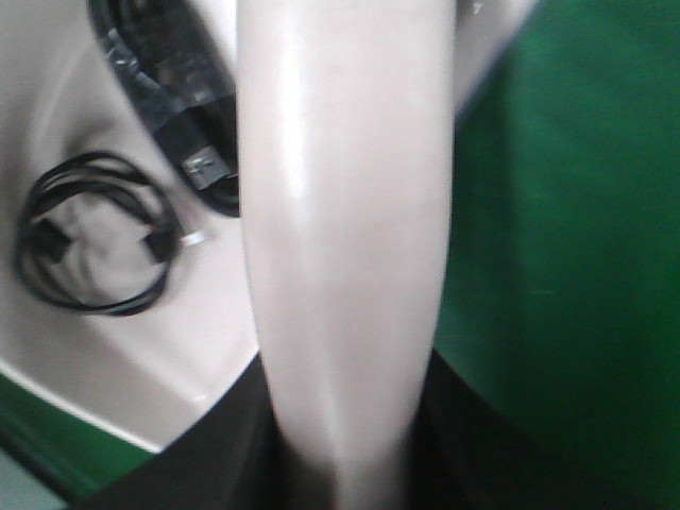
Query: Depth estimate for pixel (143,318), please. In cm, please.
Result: roughly 23.8 centimeters
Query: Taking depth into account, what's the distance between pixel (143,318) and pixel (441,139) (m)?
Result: roughly 0.191 meters
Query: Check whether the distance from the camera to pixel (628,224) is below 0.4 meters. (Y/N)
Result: Y
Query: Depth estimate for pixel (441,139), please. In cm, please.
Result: roughly 8.8 centimeters
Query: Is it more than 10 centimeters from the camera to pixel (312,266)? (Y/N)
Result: N
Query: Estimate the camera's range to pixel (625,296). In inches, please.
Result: roughly 8.6 inches
